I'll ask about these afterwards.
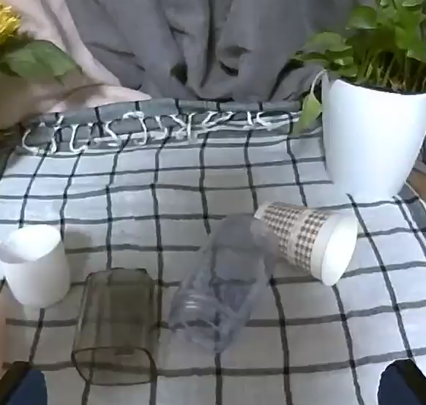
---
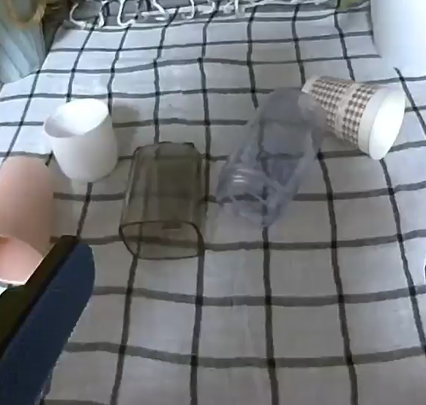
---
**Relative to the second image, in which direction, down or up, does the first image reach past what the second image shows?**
Up.

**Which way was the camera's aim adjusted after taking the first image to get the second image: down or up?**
Down.

